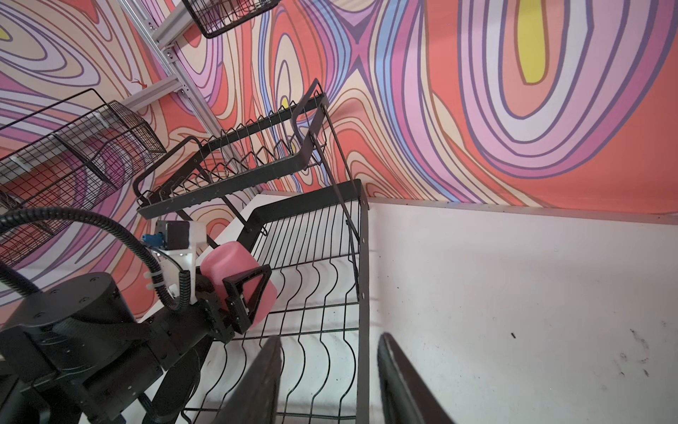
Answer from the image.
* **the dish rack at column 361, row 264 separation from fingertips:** 10.4 in
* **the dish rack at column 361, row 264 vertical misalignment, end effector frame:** down 5.4 in
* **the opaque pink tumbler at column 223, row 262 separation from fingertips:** 10.2 in
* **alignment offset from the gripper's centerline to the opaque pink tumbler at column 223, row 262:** left 5.2 in, then down 4.4 in
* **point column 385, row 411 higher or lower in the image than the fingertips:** lower
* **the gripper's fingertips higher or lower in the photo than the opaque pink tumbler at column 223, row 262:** lower
